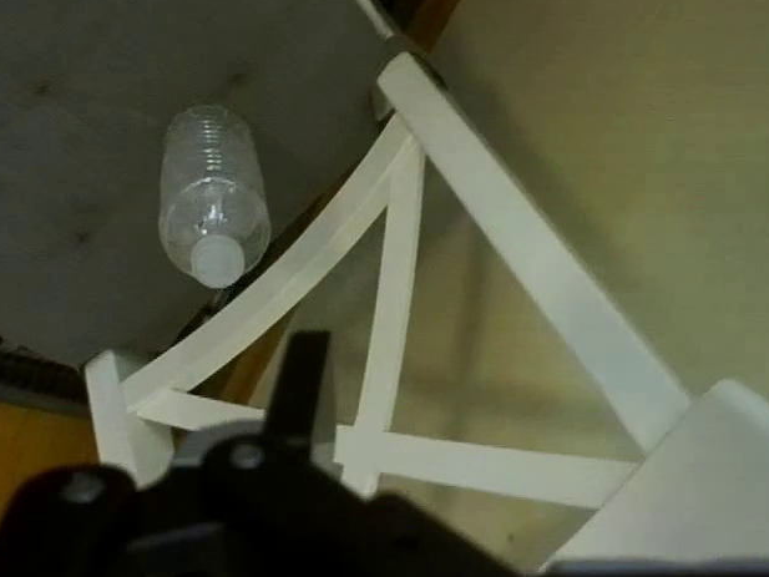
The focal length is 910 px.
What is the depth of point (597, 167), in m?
0.788
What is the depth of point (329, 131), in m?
0.682
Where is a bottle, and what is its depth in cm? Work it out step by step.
Pixel: (214, 207)
Endpoints: (161, 196), (263, 196)
Span in pixels = 263 - 161 = 102 px
Real span ≈ 5.7 cm
Distance = focal length * real span / span in pixels = 910 * 5.7 / 102 = 50.9 cm
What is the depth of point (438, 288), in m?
0.973
